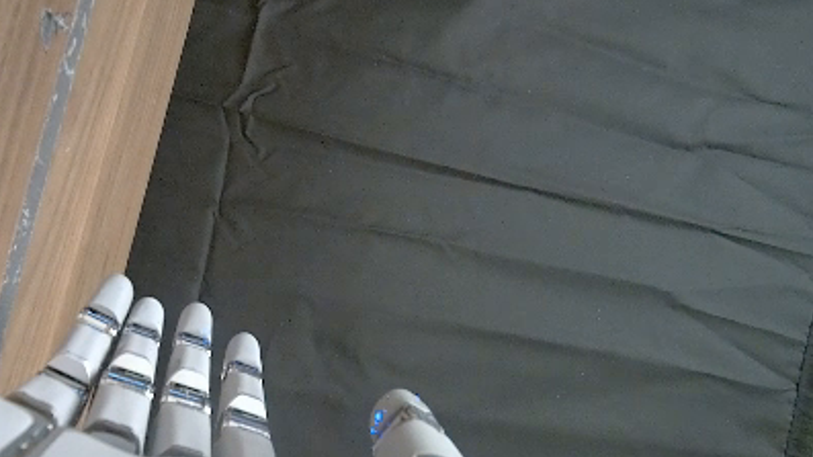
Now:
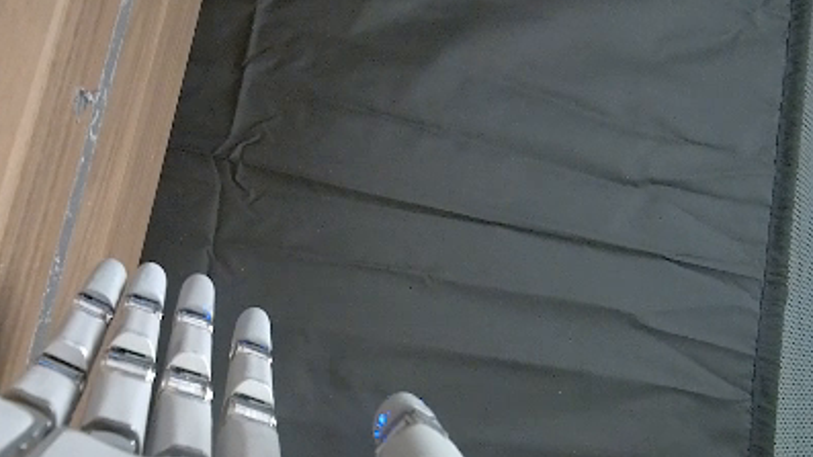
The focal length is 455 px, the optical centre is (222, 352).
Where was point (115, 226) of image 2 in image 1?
[105, 178]
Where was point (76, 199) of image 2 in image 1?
[49, 145]
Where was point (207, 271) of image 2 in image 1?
[212, 237]
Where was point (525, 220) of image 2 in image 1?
[560, 185]
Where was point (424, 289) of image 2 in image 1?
[444, 259]
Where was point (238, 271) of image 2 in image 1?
[244, 234]
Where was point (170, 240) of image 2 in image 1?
[173, 197]
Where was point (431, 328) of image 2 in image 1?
[448, 301]
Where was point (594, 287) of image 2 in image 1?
[632, 262]
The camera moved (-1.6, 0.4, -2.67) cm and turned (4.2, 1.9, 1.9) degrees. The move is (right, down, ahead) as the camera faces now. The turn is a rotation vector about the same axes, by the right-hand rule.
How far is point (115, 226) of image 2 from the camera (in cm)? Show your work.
Match in image 1: (105, 178)
Lens distortion: small, but non-square pixels can throw off triangulation
Estimated depth ≈ 38.3 cm
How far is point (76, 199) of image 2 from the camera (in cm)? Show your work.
Match in image 1: (49, 145)
Lens distortion: small, but non-square pixels can throw off triangulation
Estimated depth ≈ 27.4 cm
